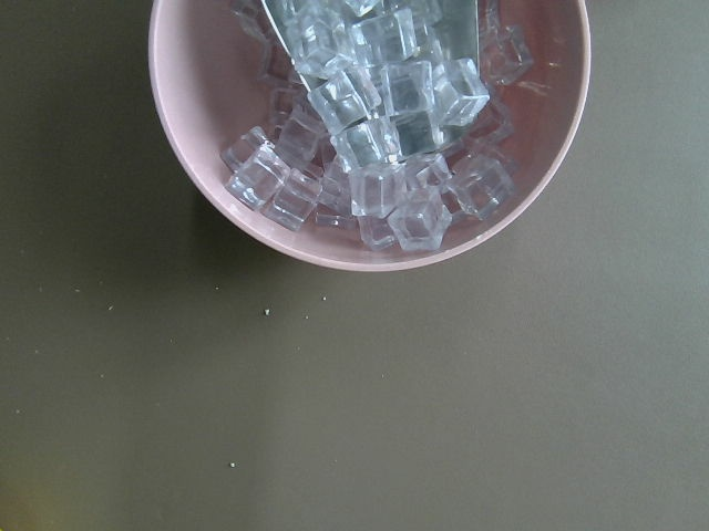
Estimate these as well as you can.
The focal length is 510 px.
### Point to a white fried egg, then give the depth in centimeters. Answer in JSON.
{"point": null, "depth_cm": null}

